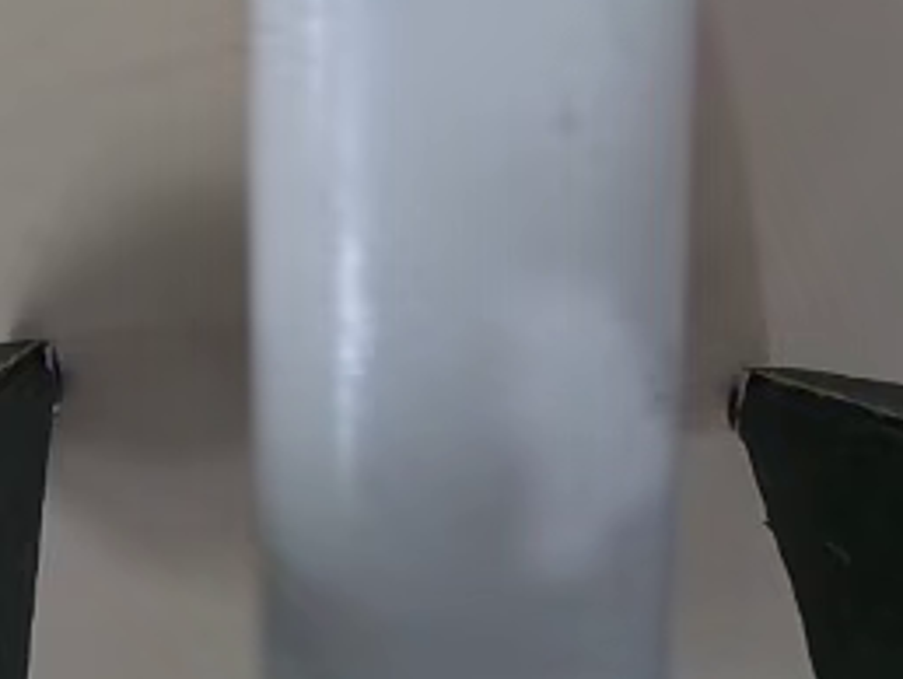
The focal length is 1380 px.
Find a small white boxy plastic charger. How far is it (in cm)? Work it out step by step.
Pixel: (477, 278)
Endpoints: (249, 297), (686, 294)
Apparent size = √((686 − 249)² + (297 − 294)²) = 437 px
Physical size ≈ 2.7 cm
Distance from the camera = focal length × physical size ÷ apparent size = 1380 × 2.7 ÷ 437 = 8.5 cm
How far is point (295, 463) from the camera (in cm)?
8.5
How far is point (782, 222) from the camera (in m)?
0.104
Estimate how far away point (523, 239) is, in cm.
8.2
